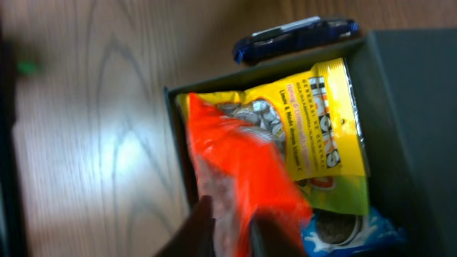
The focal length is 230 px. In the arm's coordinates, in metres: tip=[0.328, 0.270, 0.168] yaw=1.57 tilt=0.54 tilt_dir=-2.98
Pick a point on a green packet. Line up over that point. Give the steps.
Green packet: pixel (335, 193)
Spot straight below the gripper: (242, 173)
Gap right in the image ≈ 0.090 m
Gap up in the image ≈ -0.014 m
Image right, in the arm's axes = (cos(yaw), sin(yaw)) = (cos(1.57), sin(1.57)) = (0.001, 1.000)
Image up, in the arm's axes = (-sin(yaw), cos(yaw)) = (-1.000, 0.001)
Move = gap right · image right + gap up · image up = 0.090 · (0.001, 1.000) + (-0.014) · (-1.000, 0.001) = (0.014, 0.090) m
New position = tip + move = (0.328, 0.270) + (0.014, 0.090) = (0.342, 0.360) m
Length of the move = √(0.014² + 0.090²) = 0.091 m
Lined up already (within 0.02 m)? 0.091 ≥ 0.02, so no
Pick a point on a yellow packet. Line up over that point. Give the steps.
Yellow packet: pixel (298, 106)
Spot straight below the gripper: (242, 173)
Gap right in the image ≈ 0.055 m
Gap up in the image ≈ 0.066 m
Image right, in the arm's axes = (cos(yaw), sin(yaw)) = (cos(1.57), sin(1.57)) = (0.001, 1.000)
Image up, in the arm's axes = (-sin(yaw), cos(yaw)) = (-1.000, 0.001)
Move = gap right · image right + gap up · image up = 0.055 · (0.001, 1.000) + 0.066 · (-1.000, 0.001) = (-0.066, 0.055) m
New position = tip + move = (0.328, 0.270) + (-0.066, 0.055) = (0.262, 0.325) m
Length of the move = √((-0.066)² + 0.055²) = 0.086 m
Lined up already (within 0.02 m)? 0.086 ≥ 0.02, so no
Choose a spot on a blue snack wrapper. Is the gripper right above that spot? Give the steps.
Blue snack wrapper: pixel (340, 235)
Spot straight below the gripper: (242, 173)
Gap right in the image ≈ 0.094 m
Gap up in the image ≈ -0.052 m
Image right, in the arm's axes = (cos(yaw), sin(yaw)) = (cos(1.57), sin(1.57)) = (0.001, 1.000)
Image up, in the arm's axes = (-sin(yaw), cos(yaw)) = (-1.000, 0.001)
Move = gap right · image right + gap up · image up = 0.094 · (0.001, 1.000) + (-0.052) · (-1.000, 0.001) = (0.052, 0.094) m
New position = tip + move = (0.328, 0.270) + (0.052, 0.094) = (0.380, 0.364) m
Length of the move = √(0.052² + 0.094²) = 0.107 m
Lined up (within 0.02 m)? 0.107 ≥ 0.02, so no
